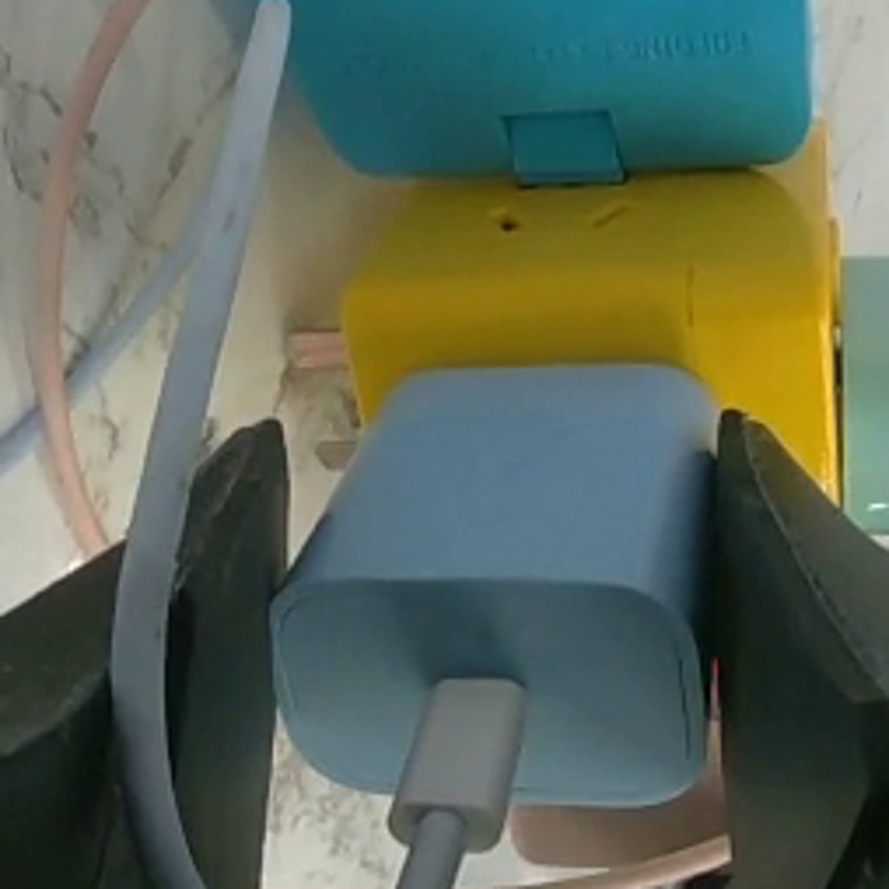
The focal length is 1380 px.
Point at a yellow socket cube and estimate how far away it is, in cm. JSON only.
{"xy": [582, 320], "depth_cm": 15.2}
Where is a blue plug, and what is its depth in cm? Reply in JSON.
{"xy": [498, 603], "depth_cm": 11.7}
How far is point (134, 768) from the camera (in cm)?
8.0
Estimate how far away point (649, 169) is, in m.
0.167
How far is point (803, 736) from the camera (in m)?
0.094
